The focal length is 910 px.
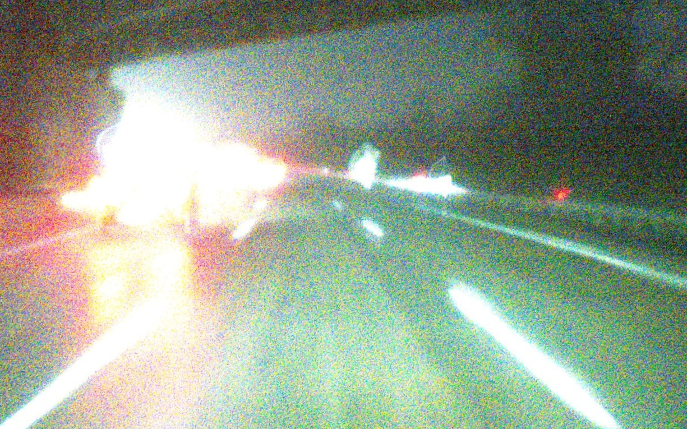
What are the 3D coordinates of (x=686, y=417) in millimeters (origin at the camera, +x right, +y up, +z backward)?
(2198, -1239, -5818)

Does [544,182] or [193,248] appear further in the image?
[544,182]

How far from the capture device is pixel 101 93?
31.7 metres

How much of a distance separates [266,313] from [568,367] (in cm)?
366

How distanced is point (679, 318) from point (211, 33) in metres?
20.0

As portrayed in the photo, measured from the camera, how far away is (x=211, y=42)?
88.5 ft

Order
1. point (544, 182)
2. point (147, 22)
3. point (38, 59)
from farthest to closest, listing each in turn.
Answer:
point (544, 182) > point (147, 22) > point (38, 59)

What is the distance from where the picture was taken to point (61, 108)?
26245 millimetres

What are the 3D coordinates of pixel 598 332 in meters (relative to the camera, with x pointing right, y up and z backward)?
(2.44, -1.08, -8.66)

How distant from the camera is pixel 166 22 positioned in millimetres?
30018

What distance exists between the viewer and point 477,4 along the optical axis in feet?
59.2

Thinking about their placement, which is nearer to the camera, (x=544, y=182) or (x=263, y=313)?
(x=263, y=313)

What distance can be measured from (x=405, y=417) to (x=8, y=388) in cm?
269

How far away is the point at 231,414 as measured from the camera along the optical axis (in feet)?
19.0

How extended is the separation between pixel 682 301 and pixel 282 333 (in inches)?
199

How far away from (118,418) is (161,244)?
513 inches

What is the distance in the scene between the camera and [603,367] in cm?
729

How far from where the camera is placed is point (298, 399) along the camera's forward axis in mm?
6130

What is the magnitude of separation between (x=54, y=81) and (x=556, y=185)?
33.3 meters

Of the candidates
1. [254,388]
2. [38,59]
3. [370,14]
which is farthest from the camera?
[38,59]

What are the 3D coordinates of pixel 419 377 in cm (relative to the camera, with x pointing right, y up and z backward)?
(57, -115, -680)

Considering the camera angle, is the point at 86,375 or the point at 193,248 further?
the point at 193,248

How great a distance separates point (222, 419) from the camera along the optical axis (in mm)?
5719
